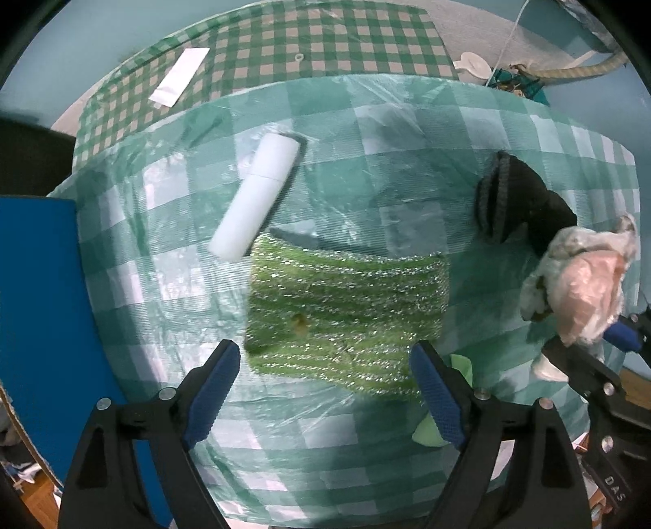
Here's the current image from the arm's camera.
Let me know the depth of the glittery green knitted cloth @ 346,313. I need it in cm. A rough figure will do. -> 12
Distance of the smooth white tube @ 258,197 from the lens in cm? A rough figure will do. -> 12
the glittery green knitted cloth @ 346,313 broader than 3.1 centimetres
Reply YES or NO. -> YES
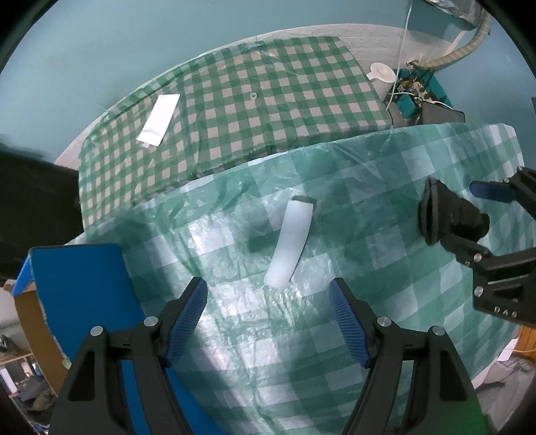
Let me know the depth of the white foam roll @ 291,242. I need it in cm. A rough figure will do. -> 15
